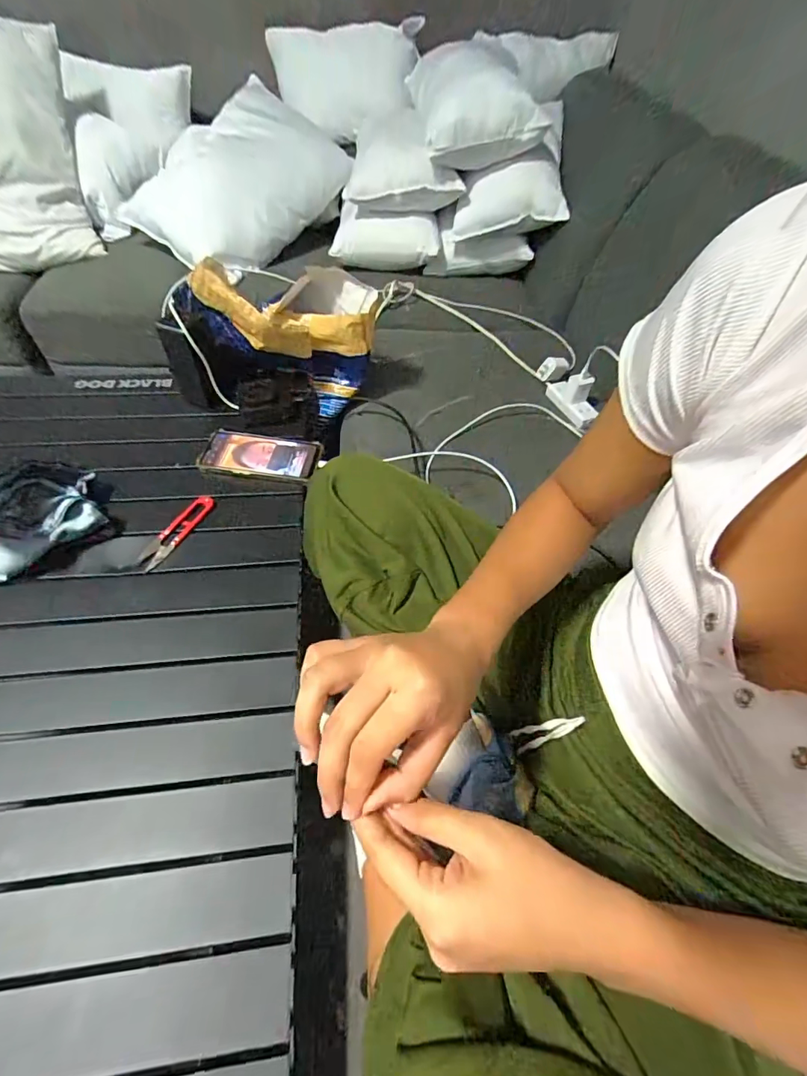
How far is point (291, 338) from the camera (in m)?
0.672
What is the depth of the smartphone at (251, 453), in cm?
66.0
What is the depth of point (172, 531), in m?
0.566
